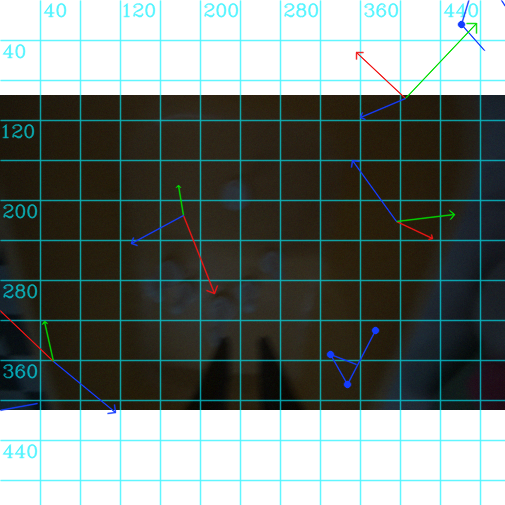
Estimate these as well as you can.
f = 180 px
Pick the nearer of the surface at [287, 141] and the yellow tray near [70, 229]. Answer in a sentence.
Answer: The closer one is the yellow tray near [70, 229].
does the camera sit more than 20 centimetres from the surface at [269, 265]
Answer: no
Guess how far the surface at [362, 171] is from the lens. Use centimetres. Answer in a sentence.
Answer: I'd estimate 10.2 centimetres.
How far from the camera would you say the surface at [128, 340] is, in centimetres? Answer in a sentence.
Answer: That's 13.9 centimetres.
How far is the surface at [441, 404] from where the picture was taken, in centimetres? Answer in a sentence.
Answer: I'd estimate 17.0 centimetres.
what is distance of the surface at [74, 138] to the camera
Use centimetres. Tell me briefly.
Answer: About 7.5 centimetres.
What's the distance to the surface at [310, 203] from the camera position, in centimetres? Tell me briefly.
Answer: Depth: 12.5 centimetres.
